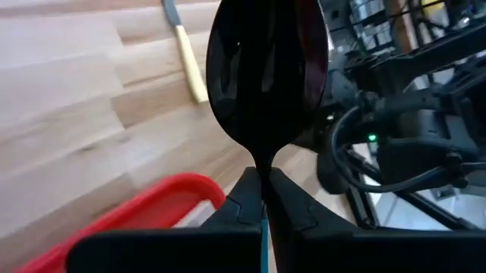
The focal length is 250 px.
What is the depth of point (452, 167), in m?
0.213
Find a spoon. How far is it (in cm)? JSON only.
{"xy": [267, 61], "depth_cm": 9.2}
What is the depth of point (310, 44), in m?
0.090
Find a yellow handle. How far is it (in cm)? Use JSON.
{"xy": [193, 72], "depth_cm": 33.9}
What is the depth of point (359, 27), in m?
2.238
